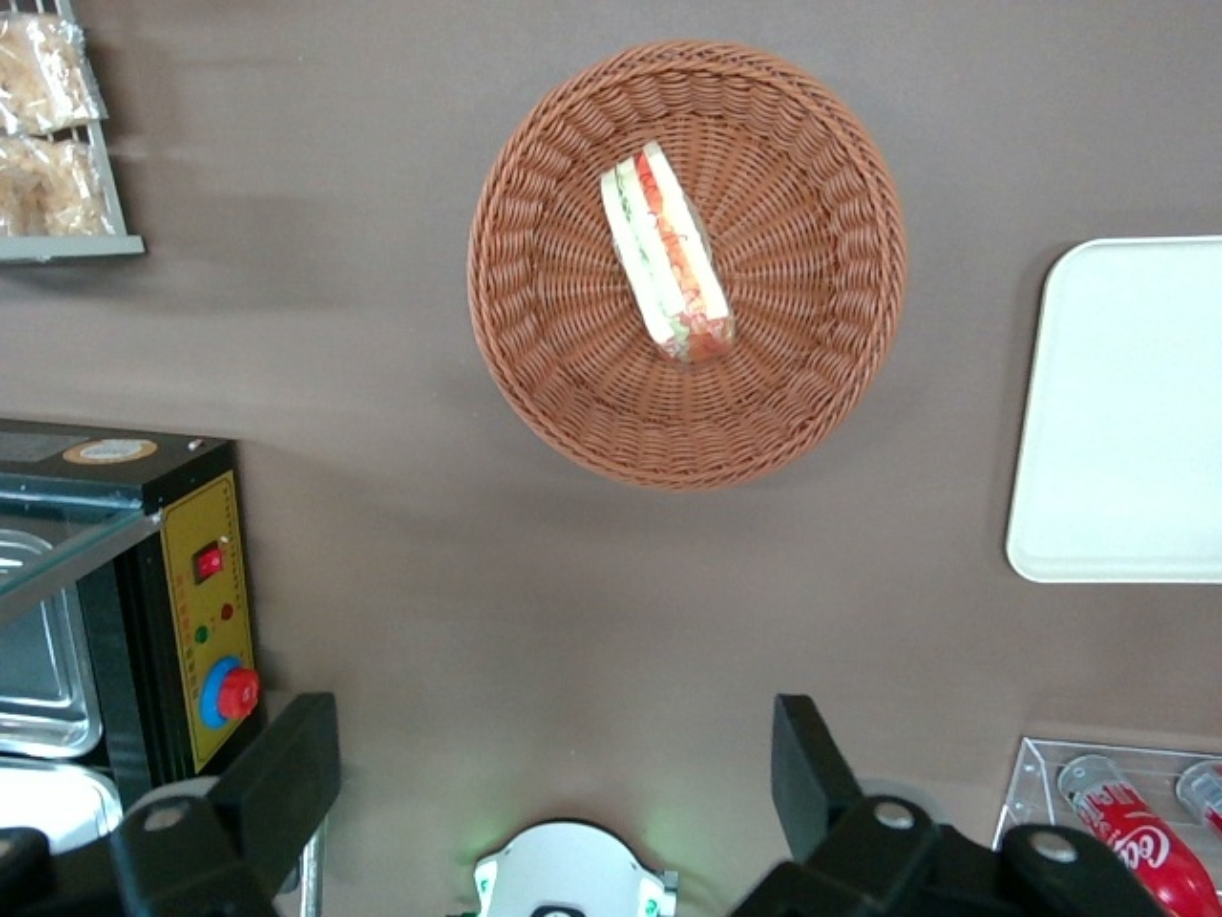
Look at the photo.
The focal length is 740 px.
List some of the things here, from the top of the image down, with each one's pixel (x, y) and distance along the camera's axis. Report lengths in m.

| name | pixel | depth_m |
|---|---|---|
| packaged bread | [50, 188] | 0.526 |
| brown wicker basket | [799, 205] | 0.516 |
| gray wire rack | [119, 241] | 0.548 |
| wrapped sandwich | [663, 253] | 0.456 |
| white tray | [1119, 478] | 0.572 |
| black toaster oven | [128, 639] | 0.535 |
| silver metal tray | [48, 702] | 0.585 |
| red soda can | [1095, 788] | 0.630 |
| silver metal tray | [71, 805] | 0.599 |

